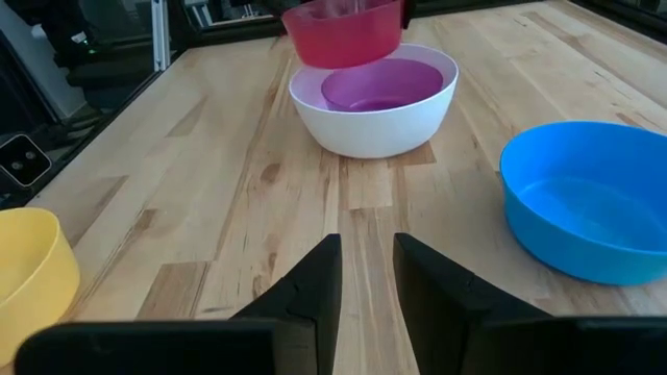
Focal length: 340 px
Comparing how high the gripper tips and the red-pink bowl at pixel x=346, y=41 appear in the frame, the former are lower.
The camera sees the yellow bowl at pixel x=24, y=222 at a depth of 0.253 m.
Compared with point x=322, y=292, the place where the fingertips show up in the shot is higher.
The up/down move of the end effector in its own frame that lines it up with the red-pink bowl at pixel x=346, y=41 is 0.072 m up.
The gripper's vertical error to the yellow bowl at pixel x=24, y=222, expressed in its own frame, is 0.057 m down.
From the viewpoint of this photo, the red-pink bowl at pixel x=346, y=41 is 0.282 m away.
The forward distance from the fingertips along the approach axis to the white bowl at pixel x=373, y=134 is 0.198 m.
